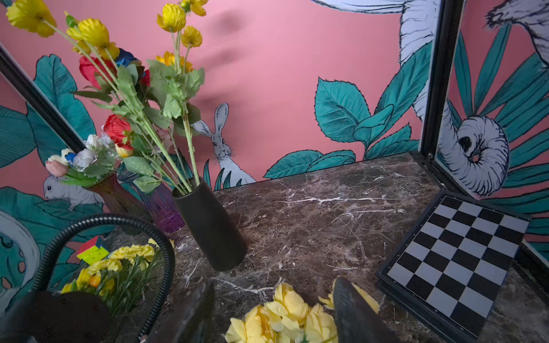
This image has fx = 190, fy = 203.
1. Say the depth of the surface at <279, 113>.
~24.6 inches.
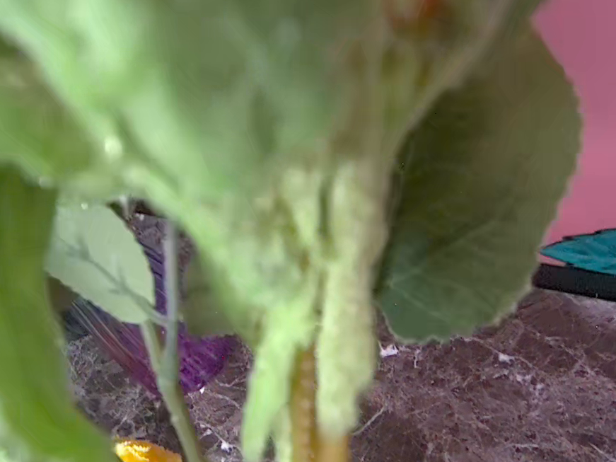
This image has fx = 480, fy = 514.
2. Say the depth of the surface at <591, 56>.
~11.6 inches.
